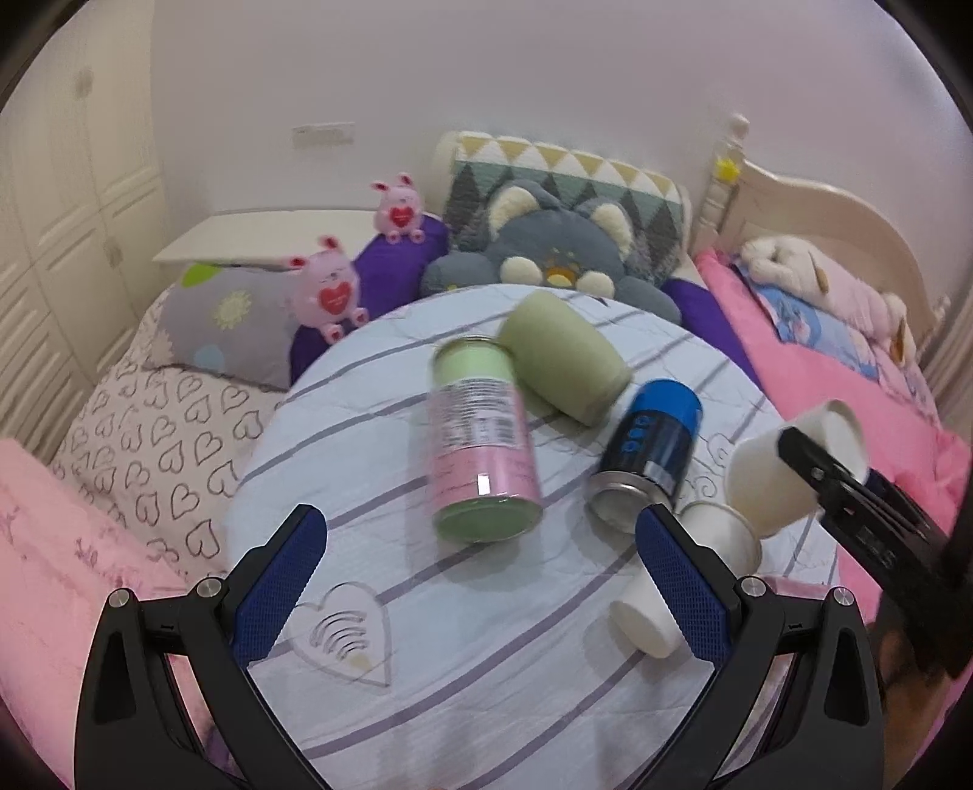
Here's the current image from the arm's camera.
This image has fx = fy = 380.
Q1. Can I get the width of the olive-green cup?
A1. 71mm

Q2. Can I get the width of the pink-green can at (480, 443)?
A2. 58mm

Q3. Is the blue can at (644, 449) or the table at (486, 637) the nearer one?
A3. the table

